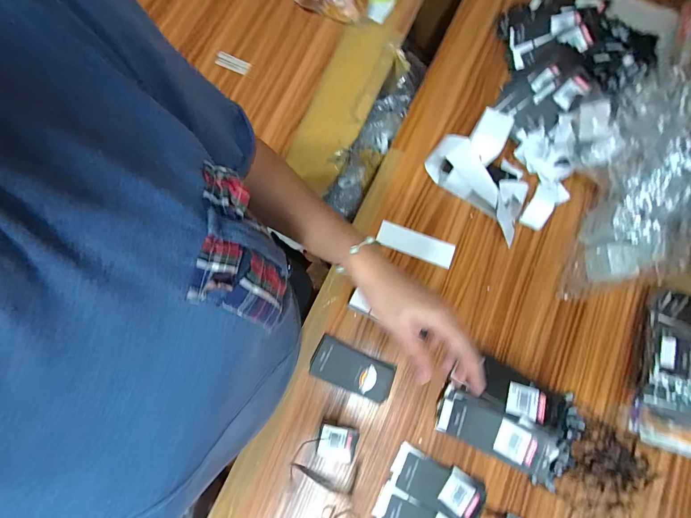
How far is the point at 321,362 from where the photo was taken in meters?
0.473

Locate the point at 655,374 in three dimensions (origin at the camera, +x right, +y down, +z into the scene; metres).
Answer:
(0.399, 0.149, 0.431)

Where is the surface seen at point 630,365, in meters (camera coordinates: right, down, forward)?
(0.408, 0.153, 0.480)

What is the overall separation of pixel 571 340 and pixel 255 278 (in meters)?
0.481

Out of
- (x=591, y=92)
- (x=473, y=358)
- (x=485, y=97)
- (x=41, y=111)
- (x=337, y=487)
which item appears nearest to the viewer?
(x=41, y=111)

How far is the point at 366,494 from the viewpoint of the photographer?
0.440 meters

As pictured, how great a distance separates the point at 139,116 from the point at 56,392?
0.132m

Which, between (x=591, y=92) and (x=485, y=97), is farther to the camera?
(x=485, y=97)

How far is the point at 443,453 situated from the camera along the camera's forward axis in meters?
0.456

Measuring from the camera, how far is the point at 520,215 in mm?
528

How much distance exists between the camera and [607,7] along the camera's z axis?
56.4cm

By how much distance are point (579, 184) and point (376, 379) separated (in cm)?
45.2

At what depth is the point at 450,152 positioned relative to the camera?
48.0 centimetres

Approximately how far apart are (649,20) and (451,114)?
440 millimetres

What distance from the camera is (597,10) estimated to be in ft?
1.855

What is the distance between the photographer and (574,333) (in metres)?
0.483

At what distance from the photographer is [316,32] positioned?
2.137 ft

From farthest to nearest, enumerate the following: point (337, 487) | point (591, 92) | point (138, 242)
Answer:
point (591, 92)
point (337, 487)
point (138, 242)

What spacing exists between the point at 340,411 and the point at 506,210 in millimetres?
391

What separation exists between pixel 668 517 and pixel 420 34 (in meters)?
1.185

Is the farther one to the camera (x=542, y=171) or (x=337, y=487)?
(x=542, y=171)

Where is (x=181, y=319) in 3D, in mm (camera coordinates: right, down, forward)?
(-90, 34, 185)

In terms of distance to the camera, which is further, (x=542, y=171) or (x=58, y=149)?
(x=542, y=171)
